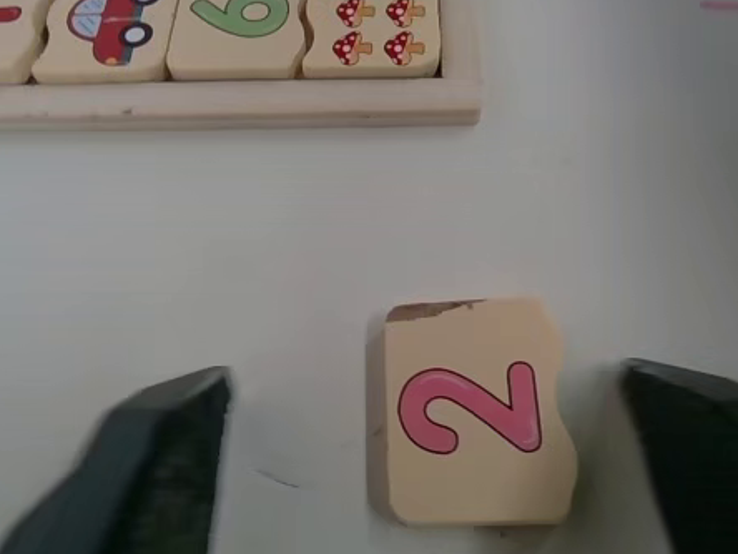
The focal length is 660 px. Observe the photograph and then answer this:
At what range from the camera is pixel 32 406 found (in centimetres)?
10.3

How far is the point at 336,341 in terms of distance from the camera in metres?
0.11

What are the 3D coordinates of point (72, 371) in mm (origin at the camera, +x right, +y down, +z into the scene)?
(-49, 16, 106)

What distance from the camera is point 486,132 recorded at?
0.13 meters

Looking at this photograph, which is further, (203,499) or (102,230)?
(102,230)

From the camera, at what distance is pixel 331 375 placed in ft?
0.34

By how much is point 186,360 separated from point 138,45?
0.07m

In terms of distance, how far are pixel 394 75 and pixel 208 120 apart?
3.7 centimetres

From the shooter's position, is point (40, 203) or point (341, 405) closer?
point (341, 405)

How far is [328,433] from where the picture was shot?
100 mm

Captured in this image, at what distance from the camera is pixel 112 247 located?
11.7 centimetres

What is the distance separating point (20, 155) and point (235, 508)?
0.08 m

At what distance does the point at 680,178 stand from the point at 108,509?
4.31 inches

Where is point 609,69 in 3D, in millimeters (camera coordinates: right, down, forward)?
(48, -42, 135)

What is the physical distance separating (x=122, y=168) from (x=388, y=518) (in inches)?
3.18

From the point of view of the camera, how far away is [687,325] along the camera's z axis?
4.22 inches

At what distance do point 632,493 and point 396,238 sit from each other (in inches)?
2.20

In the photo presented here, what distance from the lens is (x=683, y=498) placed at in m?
0.08

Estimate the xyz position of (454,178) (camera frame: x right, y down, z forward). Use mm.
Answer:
(16, -18, 122)

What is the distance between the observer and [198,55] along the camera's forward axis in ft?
0.43

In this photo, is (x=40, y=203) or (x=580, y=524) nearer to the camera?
(x=580, y=524)
